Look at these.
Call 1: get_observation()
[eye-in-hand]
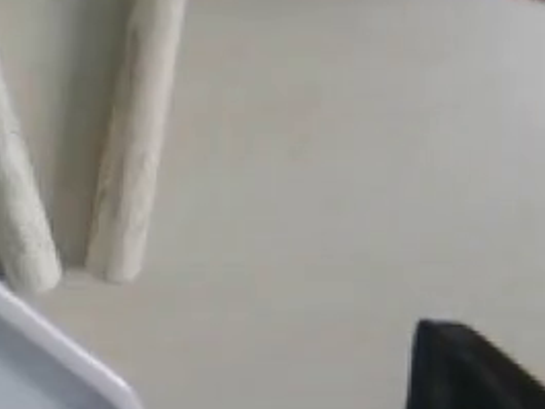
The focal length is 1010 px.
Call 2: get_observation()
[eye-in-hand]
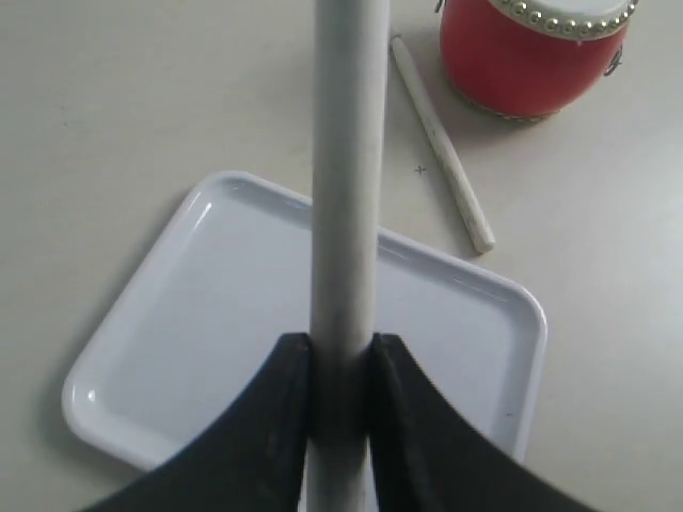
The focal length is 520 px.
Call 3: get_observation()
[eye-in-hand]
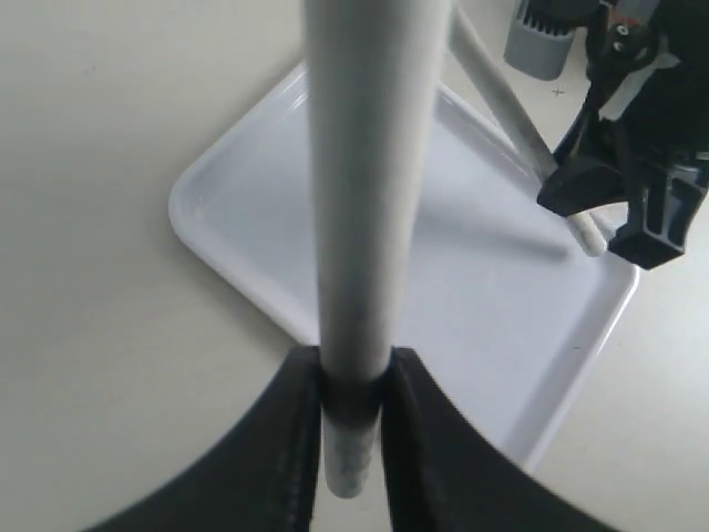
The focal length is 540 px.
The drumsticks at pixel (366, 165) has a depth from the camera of 0.06 metres.
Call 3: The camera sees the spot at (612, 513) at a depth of 0.32 metres.
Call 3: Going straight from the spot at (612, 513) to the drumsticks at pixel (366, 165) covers 0.34 metres.
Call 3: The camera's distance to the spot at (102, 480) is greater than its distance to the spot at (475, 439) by 0.19 metres.
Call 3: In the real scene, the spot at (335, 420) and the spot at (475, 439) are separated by 0.04 metres, point to point.
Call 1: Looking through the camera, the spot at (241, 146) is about 0.28 metres away.
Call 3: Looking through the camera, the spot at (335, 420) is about 0.11 metres away.
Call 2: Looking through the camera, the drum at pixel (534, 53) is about 0.37 metres away.
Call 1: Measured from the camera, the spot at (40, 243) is 0.26 metres away.
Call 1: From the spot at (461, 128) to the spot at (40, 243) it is 0.13 metres.
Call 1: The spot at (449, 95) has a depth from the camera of 0.30 metres.
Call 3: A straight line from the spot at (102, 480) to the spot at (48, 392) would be 0.05 metres long.
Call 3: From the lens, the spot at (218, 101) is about 0.35 metres away.
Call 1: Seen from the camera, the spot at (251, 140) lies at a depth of 0.28 metres.
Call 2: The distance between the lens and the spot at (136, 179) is 0.38 metres.
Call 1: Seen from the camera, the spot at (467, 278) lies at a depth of 0.33 metres.
